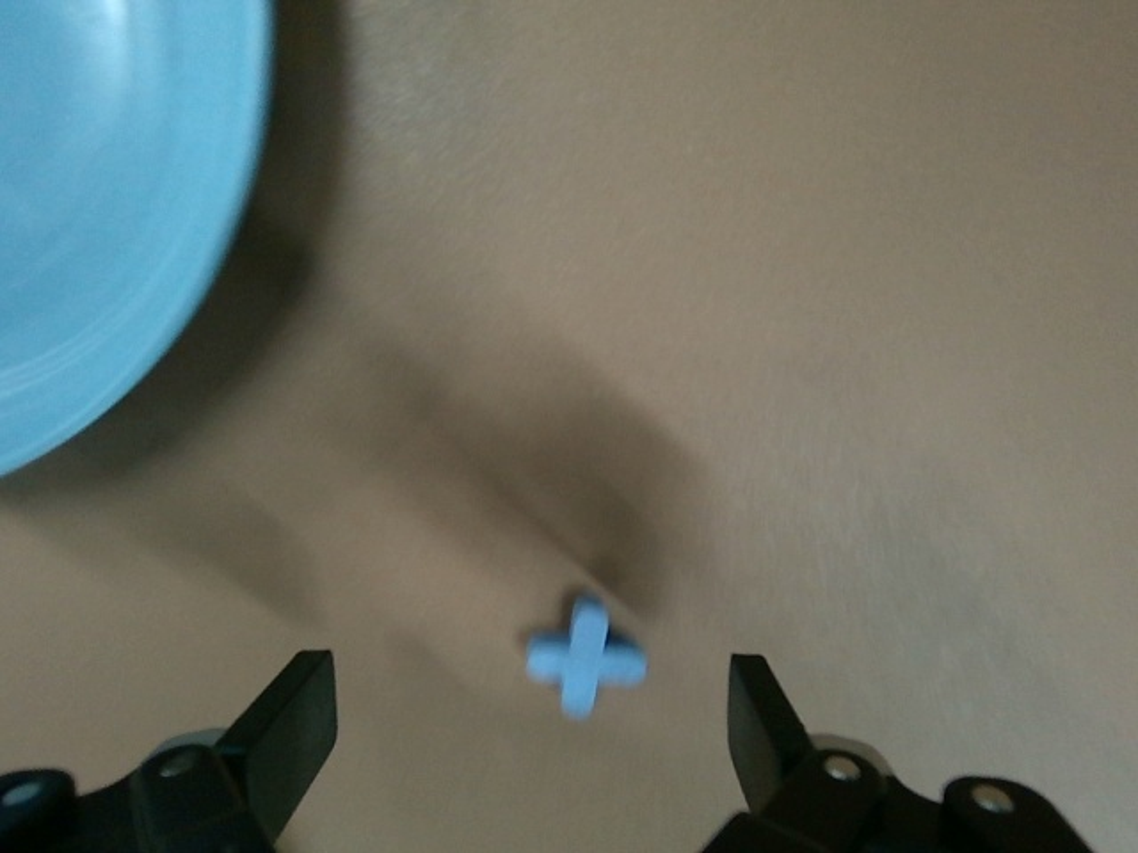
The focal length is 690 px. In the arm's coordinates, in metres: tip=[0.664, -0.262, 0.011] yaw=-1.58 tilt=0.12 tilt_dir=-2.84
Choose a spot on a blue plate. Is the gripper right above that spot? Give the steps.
Blue plate: at (132, 98)
Where the gripper would land: (532, 674)
Gap right in the picture ≈ -0.077 m
Gap up in the picture ≈ 0.134 m
Picture right, in the arm's axes = (cos(yaw), sin(yaw)) = (cos(-1.58), sin(-1.58)) = (-0.009, -1.000)
Picture up, in the arm's axes = (-sin(yaw), cos(yaw)) = (1.000, -0.009)
Move = gap right × picture right + gap up × picture up = -0.077 × (-0.009, -1.000) + 0.134 × (1.000, -0.009) = (0.135, 0.076) m
Target = tip + move = (0.664, -0.262) + (0.135, 0.076) = (0.799, -0.186) m
Length of the move = √(0.135² + 0.076²) = 0.155 m
Lined up (within 0.02 m)? 0.155 ≥ 0.02, so no
